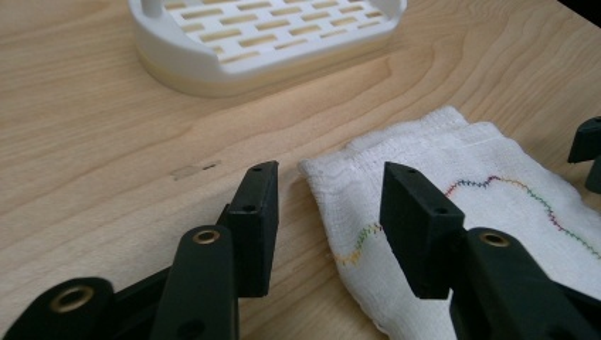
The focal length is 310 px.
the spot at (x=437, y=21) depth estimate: 249 mm
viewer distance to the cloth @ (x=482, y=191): 137 mm
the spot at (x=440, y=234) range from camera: 66 mm
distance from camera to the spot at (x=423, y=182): 83 mm
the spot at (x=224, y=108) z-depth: 142 mm
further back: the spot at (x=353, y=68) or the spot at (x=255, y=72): The spot at (x=353, y=68)
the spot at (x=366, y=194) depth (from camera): 117 mm
